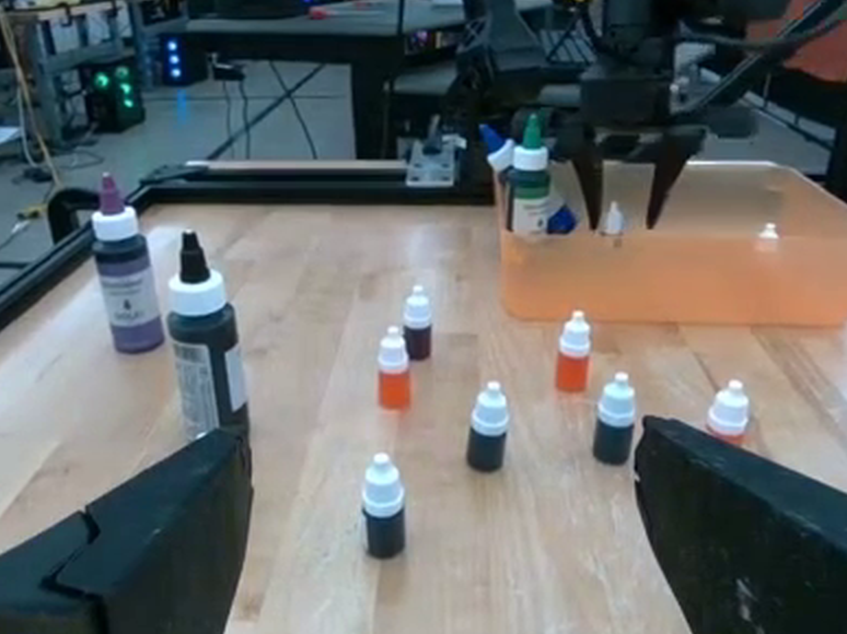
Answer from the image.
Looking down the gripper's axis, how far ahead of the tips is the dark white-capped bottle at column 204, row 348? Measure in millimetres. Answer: Something like 235 mm.
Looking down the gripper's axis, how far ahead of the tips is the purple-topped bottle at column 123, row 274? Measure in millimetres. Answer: Something like 347 mm.
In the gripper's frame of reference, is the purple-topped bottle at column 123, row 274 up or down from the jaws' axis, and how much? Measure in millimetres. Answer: For the arm to point straight at the purple-topped bottle at column 123, row 274, its up/down shift in the gripper frame is 77 mm down.
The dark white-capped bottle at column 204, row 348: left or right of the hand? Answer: Left, I think.
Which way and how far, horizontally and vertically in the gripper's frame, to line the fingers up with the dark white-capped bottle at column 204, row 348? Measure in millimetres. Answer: It's 96 mm to the left and 83 mm down.
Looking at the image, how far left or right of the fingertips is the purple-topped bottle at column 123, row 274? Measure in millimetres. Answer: Maybe 173 mm to the left.
